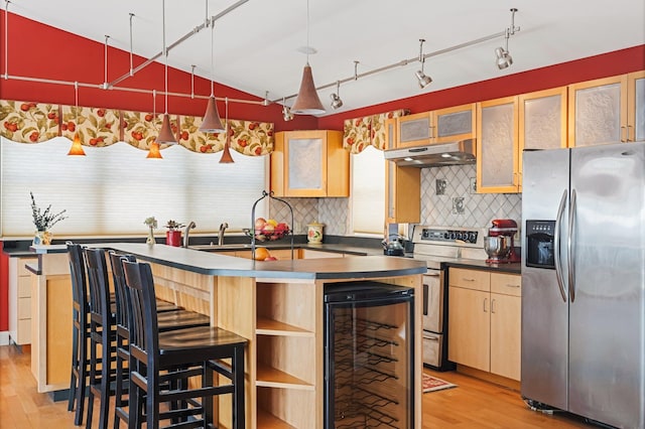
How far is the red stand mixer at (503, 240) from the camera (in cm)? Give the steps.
Edge pixels: (501, 218), (501, 262)
Physical span ≈ 36.3 cm
Span in pixels = 262 − 218 = 44 px
Focal length ≈ 640 px
Distance = focal length × physical span ÷ span in pixels = 640 × 36.3 ÷ 44 = 528.0 cm
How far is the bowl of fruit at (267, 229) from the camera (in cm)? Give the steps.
Edge pixels: (247, 229), (286, 236)
Physical span ≈ 32.1 cm
Span in pixels = √((286 − 247)² + (236 − 229)²) = 40 px
Distance = focal length × physical span ÷ span in pixels = 640 × 32.1 ÷ 40 = 513.6 cm
